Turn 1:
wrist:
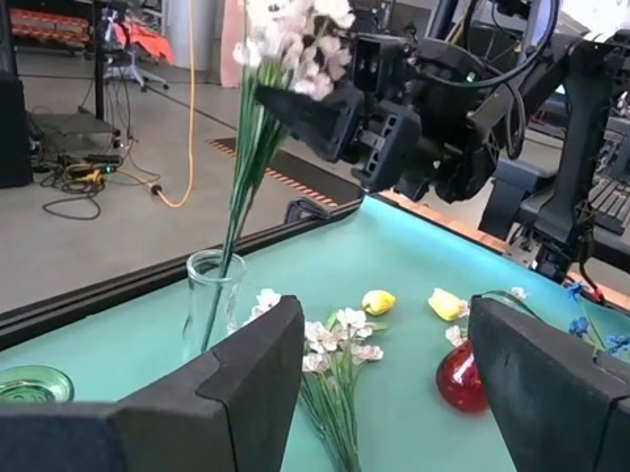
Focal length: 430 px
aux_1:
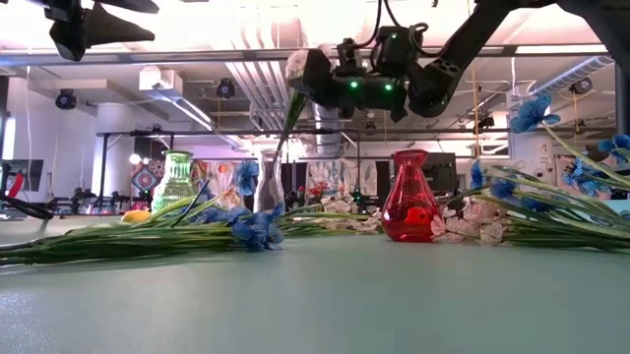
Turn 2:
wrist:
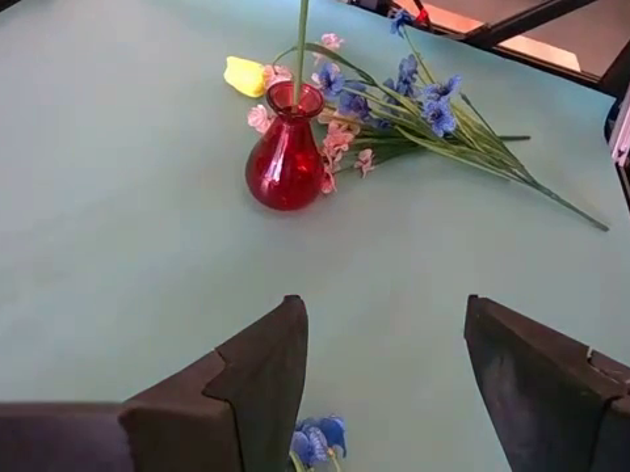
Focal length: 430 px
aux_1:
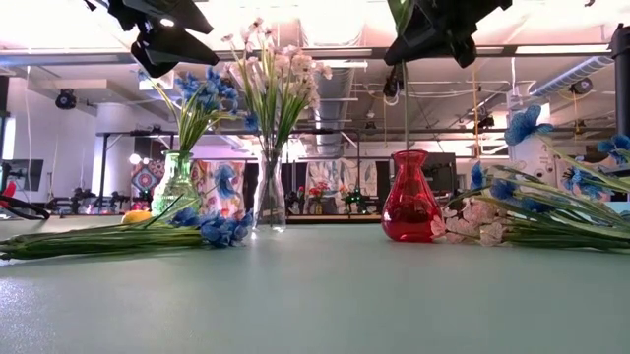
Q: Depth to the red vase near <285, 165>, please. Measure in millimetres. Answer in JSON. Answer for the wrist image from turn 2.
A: {"value_mm": 346}
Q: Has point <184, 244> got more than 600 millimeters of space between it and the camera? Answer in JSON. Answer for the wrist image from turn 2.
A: {"value": false}
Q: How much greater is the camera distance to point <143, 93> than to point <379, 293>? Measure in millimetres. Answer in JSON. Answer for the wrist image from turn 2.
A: {"value_mm": 94}
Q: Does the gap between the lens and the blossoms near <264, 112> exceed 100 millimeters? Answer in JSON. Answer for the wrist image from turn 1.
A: {"value": true}
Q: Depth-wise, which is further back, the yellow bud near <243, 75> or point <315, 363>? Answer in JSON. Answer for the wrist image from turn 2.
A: {"value": "yellow bud near <243, 75>"}
